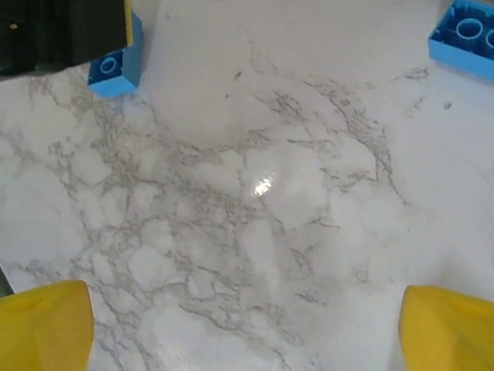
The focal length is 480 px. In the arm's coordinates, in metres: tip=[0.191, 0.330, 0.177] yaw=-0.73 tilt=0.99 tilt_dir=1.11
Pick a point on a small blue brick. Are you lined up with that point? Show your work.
Small blue brick: at (115, 74)
Spot straight below the gripper: (375, 356)
Gap right in the picture ≈ -0.158 m
Gap up in the picture ≈ 0.185 m
Picture right, in the arm's axes = (cos(yaw), sin(yaw)) = (cos(-0.73), sin(-0.73)) = (0.745, -0.667)
Picture up, in the arm's axes = (-sin(yaw), cos(yaw)) = (0.667, 0.745)
Move = gap right × picture right + gap up × picture up = -0.158 × (0.745, -0.667) + 0.185 × (0.667, 0.745) = (0.006, 0.243) m
New position = tip + move = (0.191, 0.330) + (0.006, 0.243) = (0.197, 0.573) m
Distance to move = √(0.006² + 0.243²) = 0.243 m
Lined up (within 0.02 m)? 0.243 ≥ 0.02, so no
